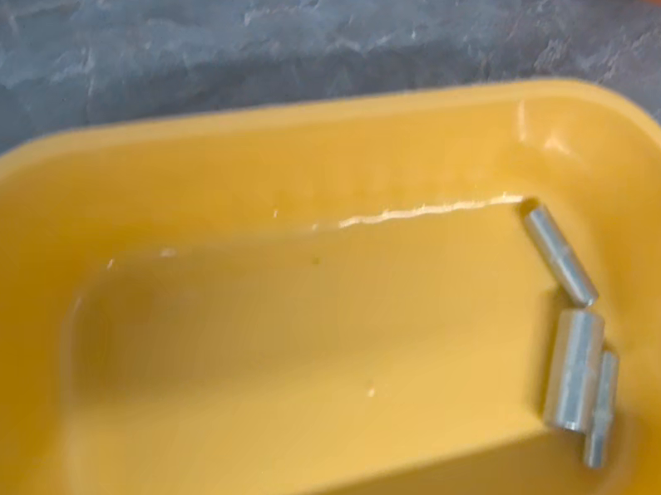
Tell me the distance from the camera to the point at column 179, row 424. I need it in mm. ~219mm
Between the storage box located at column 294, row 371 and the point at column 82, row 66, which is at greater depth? the point at column 82, row 66
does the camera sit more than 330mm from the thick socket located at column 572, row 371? no
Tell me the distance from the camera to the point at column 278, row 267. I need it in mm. ~235mm
